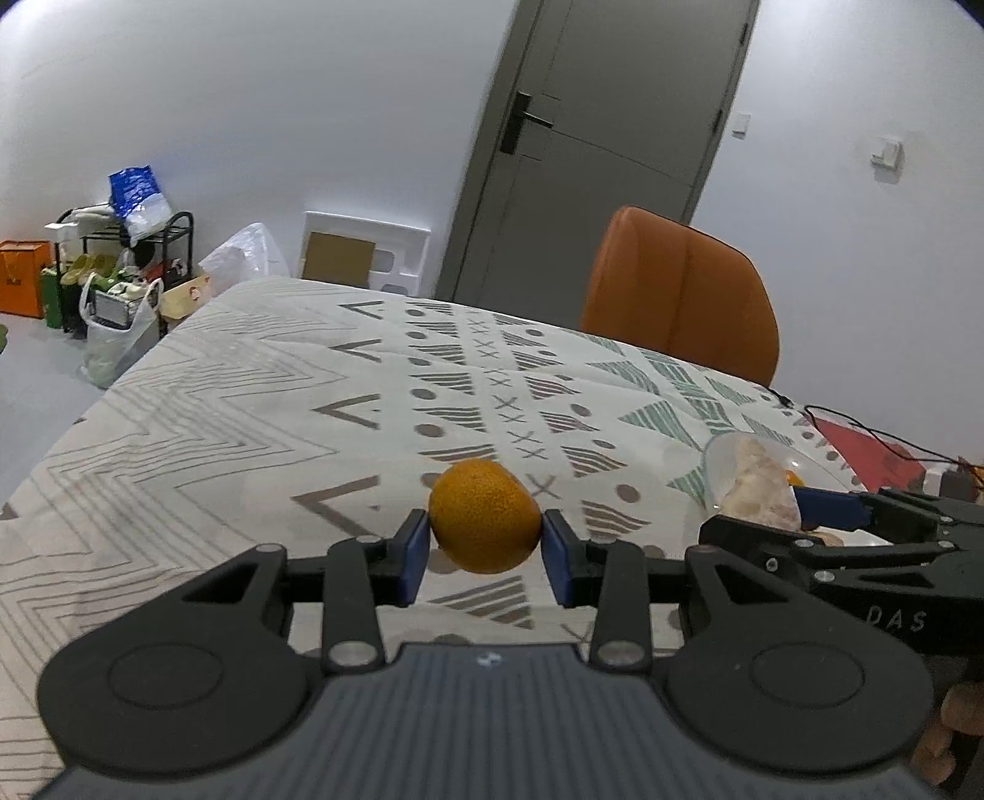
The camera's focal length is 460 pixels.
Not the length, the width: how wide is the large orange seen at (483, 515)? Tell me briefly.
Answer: The breadth of the large orange seen at (483, 515) is about 3 centimetres.
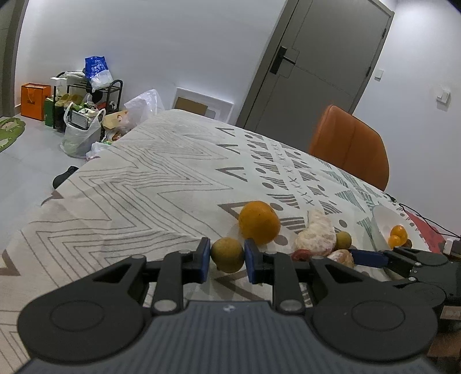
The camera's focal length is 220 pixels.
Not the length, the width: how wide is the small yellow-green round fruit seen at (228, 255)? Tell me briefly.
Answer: The breadth of the small yellow-green round fruit seen at (228, 255) is about 2 centimetres.
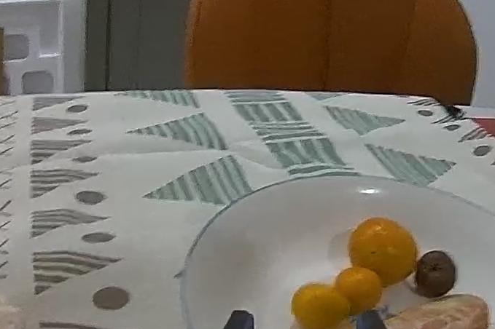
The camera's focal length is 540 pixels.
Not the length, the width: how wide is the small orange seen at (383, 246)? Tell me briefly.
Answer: The breadth of the small orange seen at (383, 246) is about 4 centimetres.
